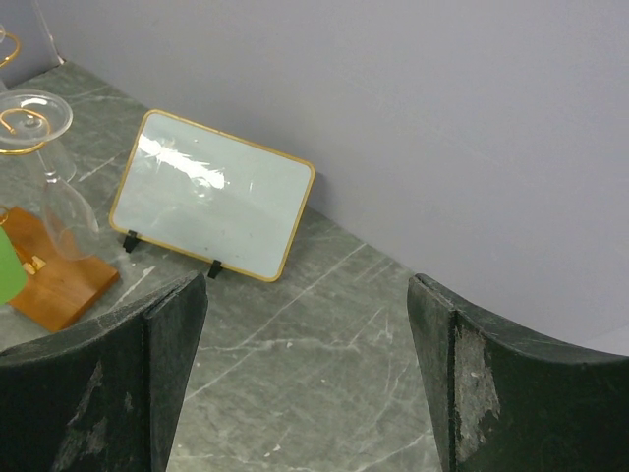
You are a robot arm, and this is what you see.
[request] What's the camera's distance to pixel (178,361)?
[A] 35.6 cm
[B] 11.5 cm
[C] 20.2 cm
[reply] [B] 11.5 cm
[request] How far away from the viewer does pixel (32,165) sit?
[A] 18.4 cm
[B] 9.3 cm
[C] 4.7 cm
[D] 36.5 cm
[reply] [D] 36.5 cm
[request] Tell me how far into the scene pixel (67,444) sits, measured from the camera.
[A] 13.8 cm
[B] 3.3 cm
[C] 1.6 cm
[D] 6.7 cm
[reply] [D] 6.7 cm
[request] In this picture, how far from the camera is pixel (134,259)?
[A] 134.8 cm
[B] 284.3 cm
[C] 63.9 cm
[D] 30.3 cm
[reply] [C] 63.9 cm
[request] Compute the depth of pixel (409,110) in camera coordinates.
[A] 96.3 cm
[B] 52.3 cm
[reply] [B] 52.3 cm
